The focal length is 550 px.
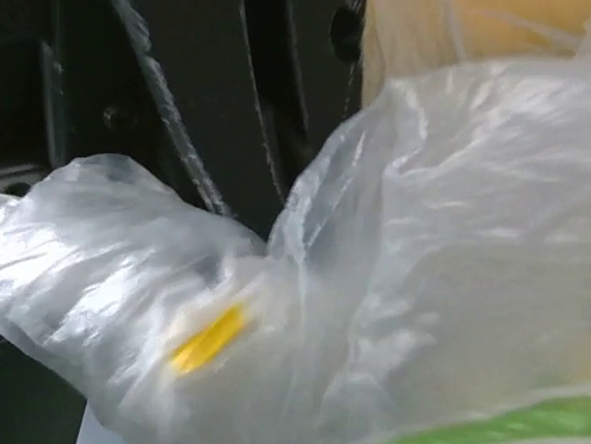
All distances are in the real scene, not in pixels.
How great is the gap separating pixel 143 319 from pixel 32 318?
20mm

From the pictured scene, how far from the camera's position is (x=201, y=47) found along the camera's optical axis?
0.074 m

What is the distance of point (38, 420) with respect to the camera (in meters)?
0.105

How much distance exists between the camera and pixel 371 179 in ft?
0.276

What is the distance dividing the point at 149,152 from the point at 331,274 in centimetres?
4.6

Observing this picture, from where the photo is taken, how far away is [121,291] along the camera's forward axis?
8.4cm

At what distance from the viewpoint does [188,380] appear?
0.252 feet

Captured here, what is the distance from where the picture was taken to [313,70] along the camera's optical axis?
0.085 metres

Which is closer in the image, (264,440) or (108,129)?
(264,440)

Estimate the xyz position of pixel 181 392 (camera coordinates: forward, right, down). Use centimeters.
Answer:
(7.7, -1.6, 2.4)

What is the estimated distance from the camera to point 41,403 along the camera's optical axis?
0.106 meters

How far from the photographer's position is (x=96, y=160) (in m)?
0.099

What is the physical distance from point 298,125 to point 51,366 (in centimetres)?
5.5

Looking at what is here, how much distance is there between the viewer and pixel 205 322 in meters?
0.079

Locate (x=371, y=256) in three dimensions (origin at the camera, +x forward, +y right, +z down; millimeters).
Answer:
(79, 11, 5)

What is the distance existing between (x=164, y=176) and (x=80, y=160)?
15 millimetres

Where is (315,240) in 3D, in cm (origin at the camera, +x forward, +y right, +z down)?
(8.1, 0.3, 0.3)

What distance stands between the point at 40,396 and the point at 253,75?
7.5cm
